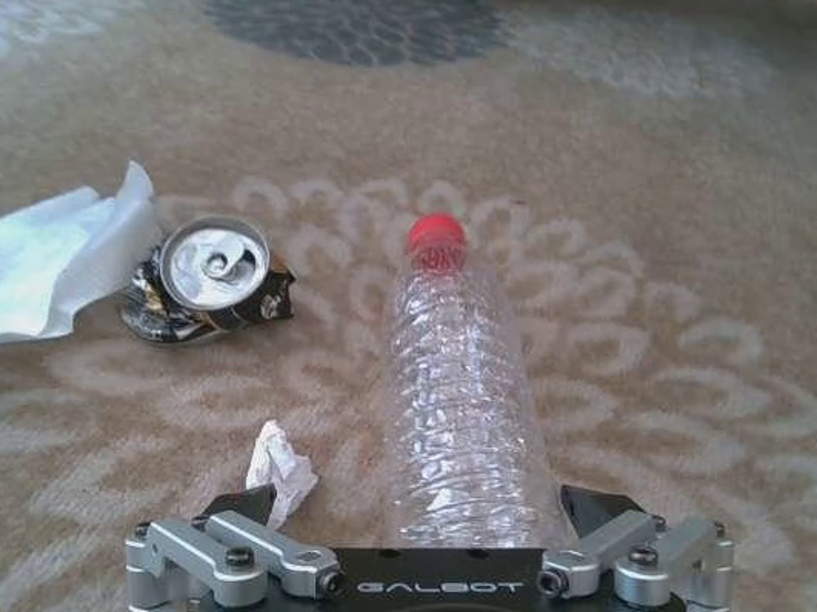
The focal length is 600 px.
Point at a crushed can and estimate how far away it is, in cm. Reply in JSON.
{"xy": [206, 277], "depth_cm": 29.2}
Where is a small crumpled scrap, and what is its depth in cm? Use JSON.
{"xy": [279, 472], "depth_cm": 24.0}
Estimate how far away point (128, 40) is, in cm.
59.1
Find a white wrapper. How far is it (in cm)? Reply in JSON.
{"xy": [14, 277], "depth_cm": 31.9}
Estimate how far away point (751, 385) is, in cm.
32.0
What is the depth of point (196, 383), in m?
0.292
